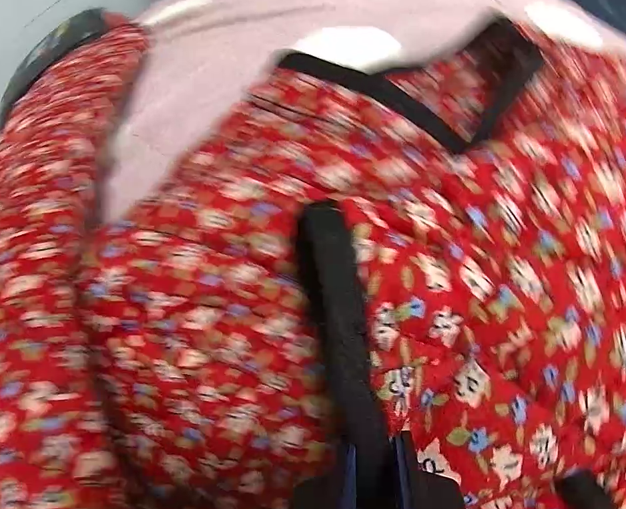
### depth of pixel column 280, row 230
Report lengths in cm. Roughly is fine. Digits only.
16

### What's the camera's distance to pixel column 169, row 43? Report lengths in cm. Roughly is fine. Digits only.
33

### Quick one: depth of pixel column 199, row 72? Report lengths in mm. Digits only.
296

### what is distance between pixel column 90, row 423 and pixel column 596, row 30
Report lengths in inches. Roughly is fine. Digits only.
19

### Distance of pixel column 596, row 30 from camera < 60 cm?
yes

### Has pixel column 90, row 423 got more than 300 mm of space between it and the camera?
no

